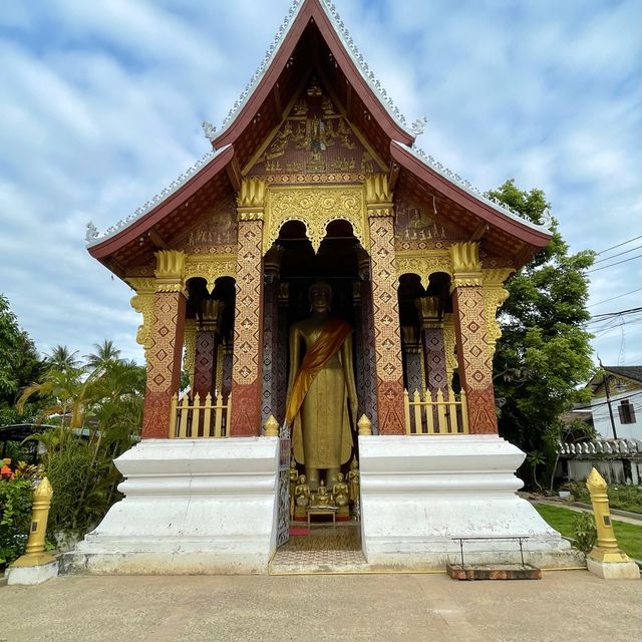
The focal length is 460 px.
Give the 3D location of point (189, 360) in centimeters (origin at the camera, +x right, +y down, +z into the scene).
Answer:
(-249, 75, 877)

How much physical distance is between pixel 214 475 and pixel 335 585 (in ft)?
6.29

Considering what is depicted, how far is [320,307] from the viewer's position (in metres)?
8.53

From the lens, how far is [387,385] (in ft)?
19.5

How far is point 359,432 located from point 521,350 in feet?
32.9

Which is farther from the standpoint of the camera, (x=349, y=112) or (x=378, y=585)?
(x=349, y=112)

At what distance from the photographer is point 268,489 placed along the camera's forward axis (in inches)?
215

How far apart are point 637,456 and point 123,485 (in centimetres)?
1529

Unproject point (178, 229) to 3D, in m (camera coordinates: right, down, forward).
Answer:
(-2.01, -1.29, 6.52)

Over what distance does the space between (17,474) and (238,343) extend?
3.25m

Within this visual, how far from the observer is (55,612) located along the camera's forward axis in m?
3.80

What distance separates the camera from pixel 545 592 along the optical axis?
13.5 ft

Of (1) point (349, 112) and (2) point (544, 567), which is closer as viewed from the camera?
(2) point (544, 567)

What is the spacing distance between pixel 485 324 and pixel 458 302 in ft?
1.47

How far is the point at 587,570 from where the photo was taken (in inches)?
189

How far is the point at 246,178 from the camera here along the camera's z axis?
22.1ft

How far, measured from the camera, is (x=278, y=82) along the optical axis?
6469 mm

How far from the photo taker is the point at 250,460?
545cm

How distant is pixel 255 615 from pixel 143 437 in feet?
9.55

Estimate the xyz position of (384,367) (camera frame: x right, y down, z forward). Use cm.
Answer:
(82, 60, 600)

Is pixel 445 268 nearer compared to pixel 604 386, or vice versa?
pixel 445 268

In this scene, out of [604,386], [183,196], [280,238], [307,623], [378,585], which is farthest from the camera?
[604,386]

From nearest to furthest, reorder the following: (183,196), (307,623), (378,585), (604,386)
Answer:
(307,623) → (378,585) → (183,196) → (604,386)
